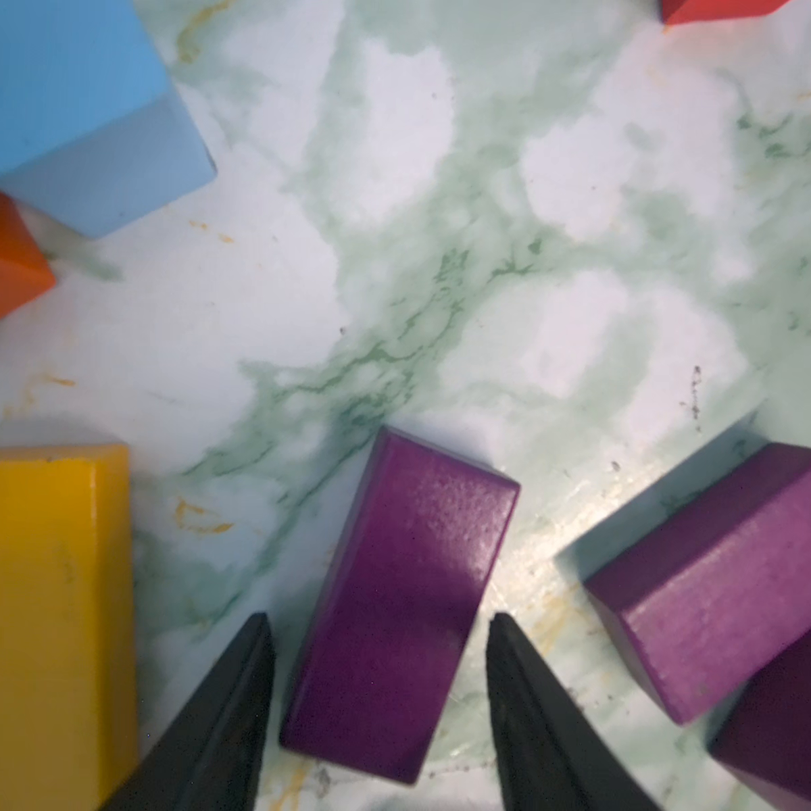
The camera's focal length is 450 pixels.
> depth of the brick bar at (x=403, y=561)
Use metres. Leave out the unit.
0.09
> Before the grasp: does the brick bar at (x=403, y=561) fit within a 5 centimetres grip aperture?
Yes
